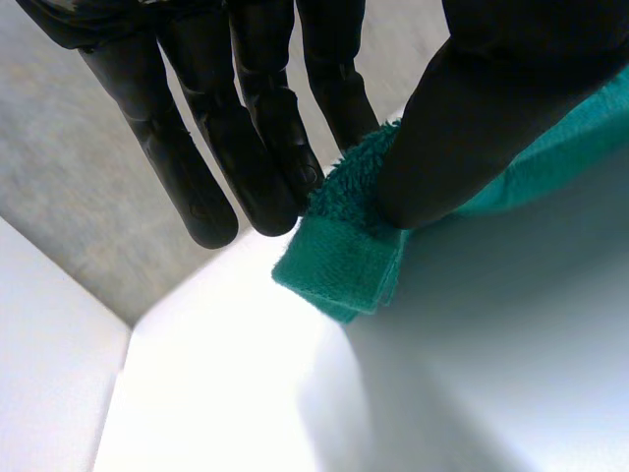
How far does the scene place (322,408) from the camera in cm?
29.3

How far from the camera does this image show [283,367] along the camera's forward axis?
1.175ft

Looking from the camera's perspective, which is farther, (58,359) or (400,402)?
(58,359)

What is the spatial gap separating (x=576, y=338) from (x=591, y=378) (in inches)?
1.02

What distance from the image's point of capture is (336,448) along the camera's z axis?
0.849 ft

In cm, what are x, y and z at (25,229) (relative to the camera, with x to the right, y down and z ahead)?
(-48.1, -1.6, 63.3)

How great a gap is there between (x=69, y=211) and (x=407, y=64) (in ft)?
2.219

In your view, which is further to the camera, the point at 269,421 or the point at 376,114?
the point at 376,114

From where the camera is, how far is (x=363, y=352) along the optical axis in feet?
1.031

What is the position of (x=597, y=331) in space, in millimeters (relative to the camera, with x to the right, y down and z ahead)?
(166, 54, 225)

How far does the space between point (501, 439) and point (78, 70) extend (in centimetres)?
71.3

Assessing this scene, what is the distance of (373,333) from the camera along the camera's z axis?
0.323 m

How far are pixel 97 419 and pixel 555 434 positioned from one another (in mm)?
491

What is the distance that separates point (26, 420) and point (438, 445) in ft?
1.335

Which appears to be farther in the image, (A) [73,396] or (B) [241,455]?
(A) [73,396]

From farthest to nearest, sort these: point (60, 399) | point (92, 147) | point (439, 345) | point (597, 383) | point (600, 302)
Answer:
point (92, 147), point (60, 399), point (439, 345), point (600, 302), point (597, 383)

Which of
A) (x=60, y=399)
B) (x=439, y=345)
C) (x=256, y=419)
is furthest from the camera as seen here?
(x=60, y=399)

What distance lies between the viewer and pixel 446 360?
0.263 m

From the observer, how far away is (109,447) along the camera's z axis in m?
0.425

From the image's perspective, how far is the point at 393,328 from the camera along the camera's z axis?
31.5cm

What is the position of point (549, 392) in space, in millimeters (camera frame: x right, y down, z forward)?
(130, 85, 213)

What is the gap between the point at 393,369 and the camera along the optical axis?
0.928ft

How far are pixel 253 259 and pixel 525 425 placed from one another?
1.517 ft
